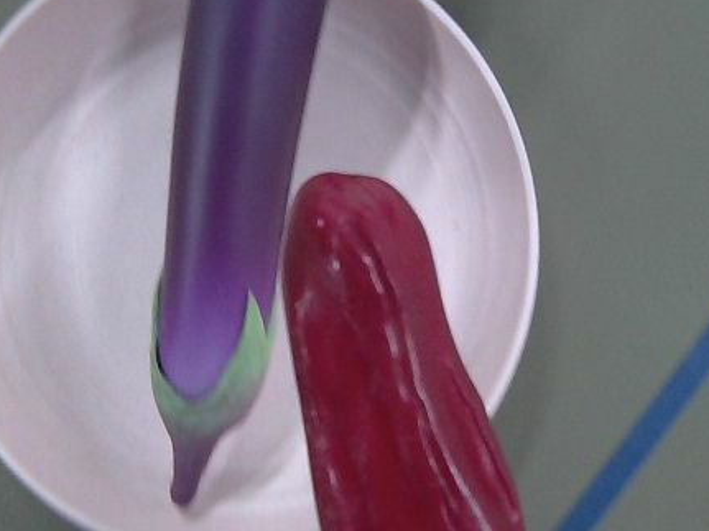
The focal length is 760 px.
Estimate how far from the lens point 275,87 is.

Roughly 223 millimeters from the viewpoint.

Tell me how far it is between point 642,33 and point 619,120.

Just about 33 millimeters.

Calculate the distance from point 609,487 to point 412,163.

My estimate is 131 millimeters.

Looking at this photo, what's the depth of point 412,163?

266 millimeters.

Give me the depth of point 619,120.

268 millimeters from the camera.

